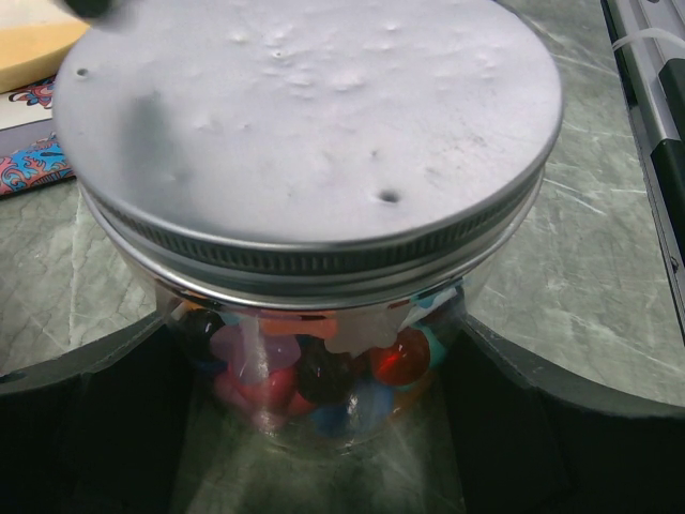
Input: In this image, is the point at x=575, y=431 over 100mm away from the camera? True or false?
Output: false
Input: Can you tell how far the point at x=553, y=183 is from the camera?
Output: 207mm
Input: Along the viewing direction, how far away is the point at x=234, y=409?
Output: 122mm
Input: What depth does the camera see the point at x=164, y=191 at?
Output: 53mm
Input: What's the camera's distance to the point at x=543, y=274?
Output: 173mm
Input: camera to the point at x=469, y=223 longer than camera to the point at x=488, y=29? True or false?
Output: false
